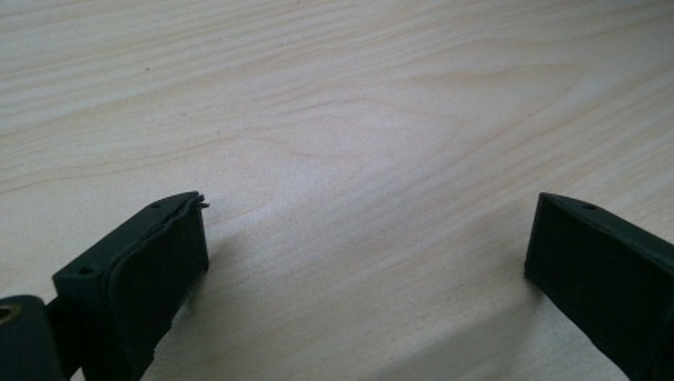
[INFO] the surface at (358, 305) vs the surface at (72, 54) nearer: the surface at (358, 305)
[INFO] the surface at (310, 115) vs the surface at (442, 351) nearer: the surface at (442, 351)
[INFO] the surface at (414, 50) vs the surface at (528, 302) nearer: the surface at (528, 302)
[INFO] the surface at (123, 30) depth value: 141 millimetres
